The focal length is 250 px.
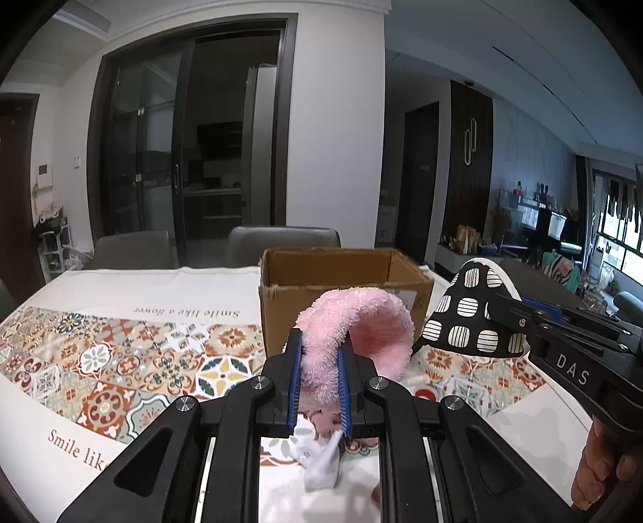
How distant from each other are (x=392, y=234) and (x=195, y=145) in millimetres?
3258

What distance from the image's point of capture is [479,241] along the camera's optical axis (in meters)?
2.308

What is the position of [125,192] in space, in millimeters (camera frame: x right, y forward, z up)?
(-1419, 1331, 593)

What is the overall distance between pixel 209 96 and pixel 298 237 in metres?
3.173

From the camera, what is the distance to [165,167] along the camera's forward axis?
1331 millimetres

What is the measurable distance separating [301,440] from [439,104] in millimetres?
3168

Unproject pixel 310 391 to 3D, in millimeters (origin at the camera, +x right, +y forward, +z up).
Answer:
(-4, 104, -53)

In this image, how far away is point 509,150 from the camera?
211.0 centimetres

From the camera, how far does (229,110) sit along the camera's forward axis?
2.655 meters

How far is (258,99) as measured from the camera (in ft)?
4.331

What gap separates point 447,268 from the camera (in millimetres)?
2308

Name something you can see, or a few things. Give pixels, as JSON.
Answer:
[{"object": "tiled-pattern tablecloth", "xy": [101, 362]}, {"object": "open cardboard box", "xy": [346, 282]}, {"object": "fluffy pink band", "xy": [362, 318]}]

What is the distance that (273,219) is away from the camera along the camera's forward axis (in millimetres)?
1530

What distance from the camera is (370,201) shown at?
1.496 m

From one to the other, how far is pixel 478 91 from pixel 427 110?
76.0cm

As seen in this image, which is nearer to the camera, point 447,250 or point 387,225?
point 447,250

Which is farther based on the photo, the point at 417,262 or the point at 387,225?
the point at 387,225

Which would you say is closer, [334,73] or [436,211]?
[334,73]
